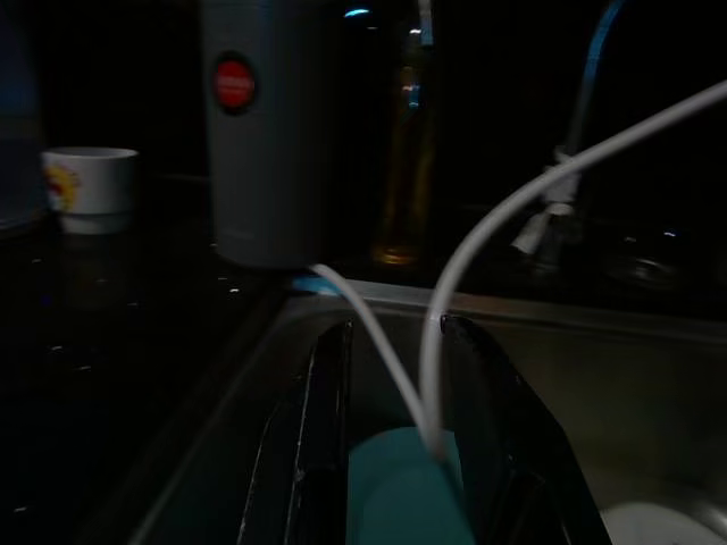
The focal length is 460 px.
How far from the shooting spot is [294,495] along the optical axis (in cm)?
6.2

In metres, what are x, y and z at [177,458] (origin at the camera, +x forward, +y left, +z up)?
(0.242, 0.100, -0.104)

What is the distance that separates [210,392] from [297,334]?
134 mm

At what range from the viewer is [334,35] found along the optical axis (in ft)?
1.275

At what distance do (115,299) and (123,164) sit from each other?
0.614 ft

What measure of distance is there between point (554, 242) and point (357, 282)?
20.2 centimetres

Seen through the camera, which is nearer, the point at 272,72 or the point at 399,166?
the point at 272,72

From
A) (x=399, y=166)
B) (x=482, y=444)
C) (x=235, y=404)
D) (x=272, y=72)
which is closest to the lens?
(x=482, y=444)

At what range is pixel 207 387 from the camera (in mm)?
284

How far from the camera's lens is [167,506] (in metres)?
0.224

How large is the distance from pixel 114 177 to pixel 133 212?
45 millimetres

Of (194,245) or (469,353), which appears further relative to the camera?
(194,245)

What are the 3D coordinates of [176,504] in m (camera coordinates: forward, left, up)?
(0.232, 0.096, -0.124)

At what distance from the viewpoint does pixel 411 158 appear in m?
0.447

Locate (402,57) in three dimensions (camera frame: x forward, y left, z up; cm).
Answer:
(41.8, -3.3, 18.4)

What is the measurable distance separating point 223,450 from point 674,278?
46.2 cm

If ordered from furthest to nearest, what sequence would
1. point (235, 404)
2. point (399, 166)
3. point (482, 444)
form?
point (399, 166), point (235, 404), point (482, 444)

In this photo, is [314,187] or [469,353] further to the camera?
[314,187]

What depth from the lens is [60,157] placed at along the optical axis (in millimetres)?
449

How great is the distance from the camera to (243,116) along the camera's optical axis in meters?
0.388

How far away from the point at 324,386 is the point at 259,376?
0.291 meters

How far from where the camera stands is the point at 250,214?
0.417 metres

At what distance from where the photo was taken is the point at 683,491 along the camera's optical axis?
0.450 metres
